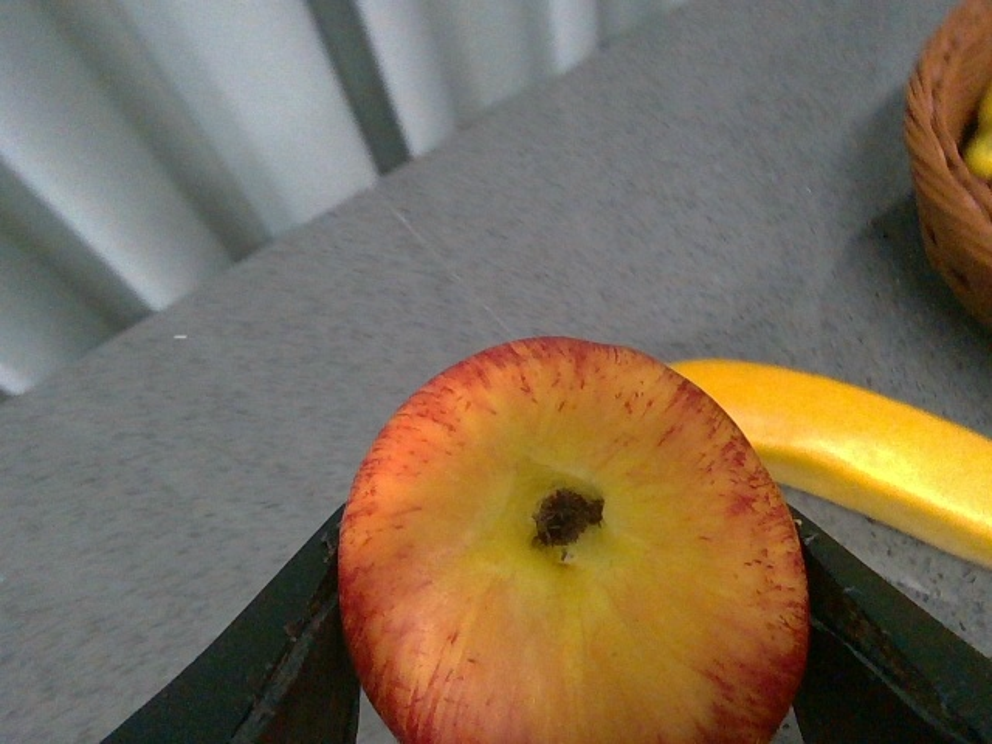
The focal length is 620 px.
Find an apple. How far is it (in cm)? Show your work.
Pixel: (569, 558)
Endpoints: (340, 540), (797, 540)
Span in the image = 797 − 340 = 457 px
Actual span ≈ 5.7 cm
Distance = focal length × actual span ÷ span in the image = 620 × 5.7 ÷ 457 = 7.7 cm
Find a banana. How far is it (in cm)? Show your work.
Pixel: (848, 445)
Endpoints: (818, 497), (863, 389)
Span in the image = √((863 − 818)² + (497 − 389)²) = 117 px
Actual span ≈ 4.0 cm
Distance = focal length × actual span ÷ span in the image = 620 × 4.0 ÷ 117 = 21.2 cm
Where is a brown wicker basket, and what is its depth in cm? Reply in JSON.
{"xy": [952, 76], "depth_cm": 24.5}
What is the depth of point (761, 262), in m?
0.288
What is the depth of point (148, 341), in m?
0.332
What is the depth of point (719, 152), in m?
0.333
